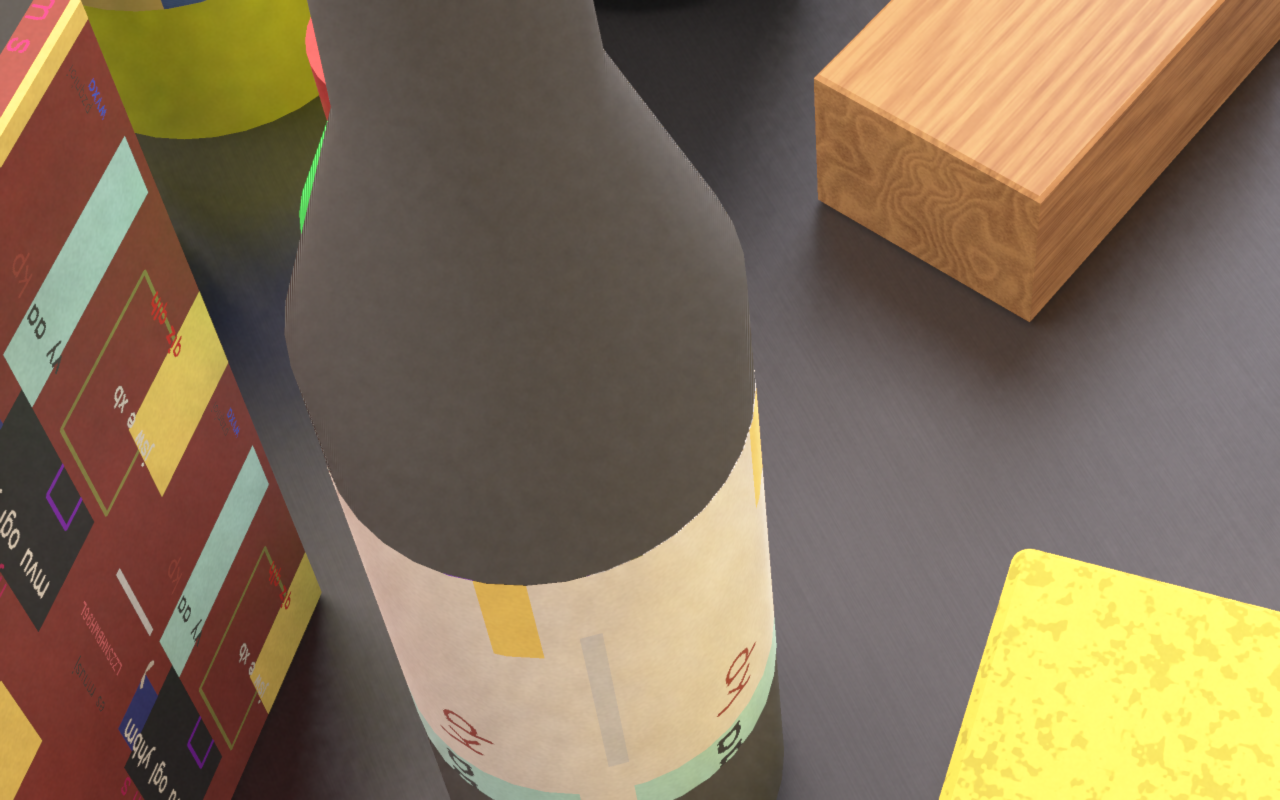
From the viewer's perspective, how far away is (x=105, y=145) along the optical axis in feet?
1.046

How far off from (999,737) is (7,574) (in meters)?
0.154

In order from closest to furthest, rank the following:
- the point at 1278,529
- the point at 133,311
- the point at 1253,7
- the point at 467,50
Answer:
1. the point at 467,50
2. the point at 133,311
3. the point at 1278,529
4. the point at 1253,7

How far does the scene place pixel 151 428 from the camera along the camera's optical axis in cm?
35.1

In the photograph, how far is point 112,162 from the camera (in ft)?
1.056

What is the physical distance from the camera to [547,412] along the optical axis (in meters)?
0.276

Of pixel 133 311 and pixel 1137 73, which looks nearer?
pixel 133 311

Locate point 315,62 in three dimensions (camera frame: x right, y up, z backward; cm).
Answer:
(-4.7, 4.9, -33.7)

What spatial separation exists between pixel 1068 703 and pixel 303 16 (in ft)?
0.736

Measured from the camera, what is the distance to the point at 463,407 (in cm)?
27.5

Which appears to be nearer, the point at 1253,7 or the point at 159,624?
the point at 159,624

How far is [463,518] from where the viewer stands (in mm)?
289

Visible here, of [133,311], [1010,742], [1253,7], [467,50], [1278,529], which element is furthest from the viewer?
[1253,7]

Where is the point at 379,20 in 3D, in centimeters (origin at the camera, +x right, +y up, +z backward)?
(-2.7, 3.9, -23.7)

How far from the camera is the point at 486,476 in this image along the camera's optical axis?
0.281 metres

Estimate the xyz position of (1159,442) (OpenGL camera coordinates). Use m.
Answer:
(0.098, -0.008, -0.439)

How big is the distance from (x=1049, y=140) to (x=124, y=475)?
0.186 m

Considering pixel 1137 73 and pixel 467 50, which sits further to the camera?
pixel 1137 73

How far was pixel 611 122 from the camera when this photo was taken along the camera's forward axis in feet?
0.868

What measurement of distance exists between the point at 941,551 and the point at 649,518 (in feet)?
0.476

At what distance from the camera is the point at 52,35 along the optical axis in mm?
300

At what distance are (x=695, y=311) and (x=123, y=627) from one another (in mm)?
122

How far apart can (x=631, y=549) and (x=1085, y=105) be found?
17.7 centimetres
